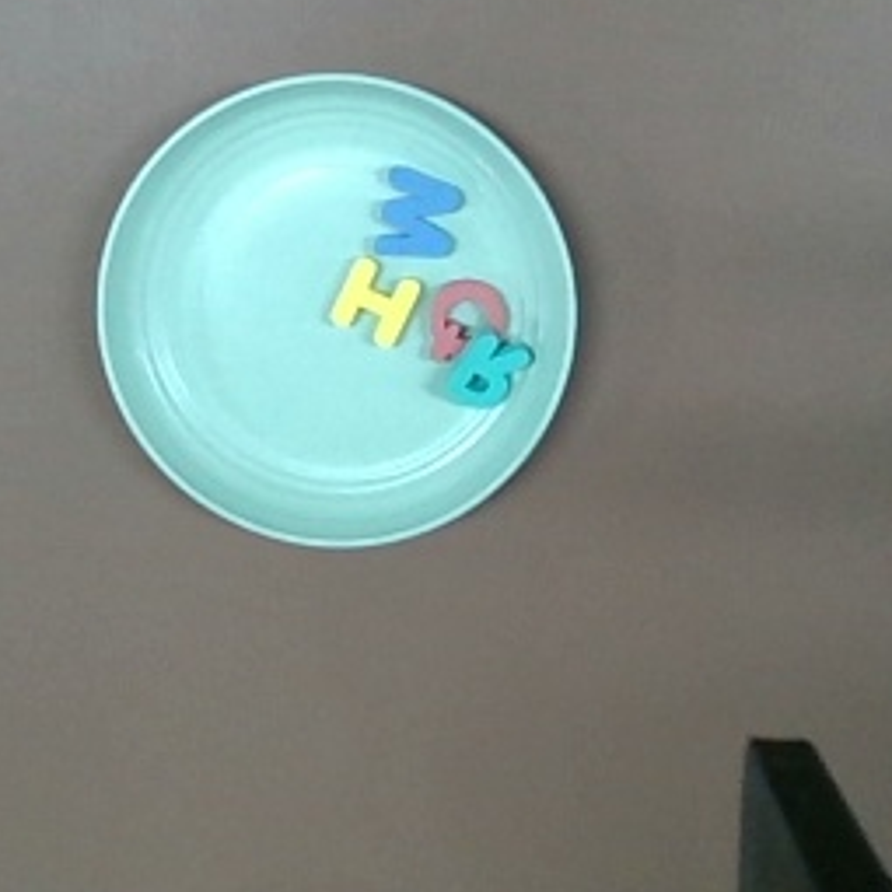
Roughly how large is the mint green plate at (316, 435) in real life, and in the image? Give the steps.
True span: about 19.9 cm
Edges: (99, 309), (575, 309)
Span in the image = 575 - 99 = 476 px
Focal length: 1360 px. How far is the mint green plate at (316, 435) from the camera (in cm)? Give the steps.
Depth = focal length * true span / span in the image = 1360 * 19.9 / 476 = 56.9 cm
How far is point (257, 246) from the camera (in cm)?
58.2
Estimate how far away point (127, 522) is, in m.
0.607
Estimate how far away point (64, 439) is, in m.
0.601
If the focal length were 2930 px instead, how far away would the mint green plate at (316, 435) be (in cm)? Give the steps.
Depth = focal length * true span / span in the image = 2930 * 19.9 / 476 = 122.5 cm
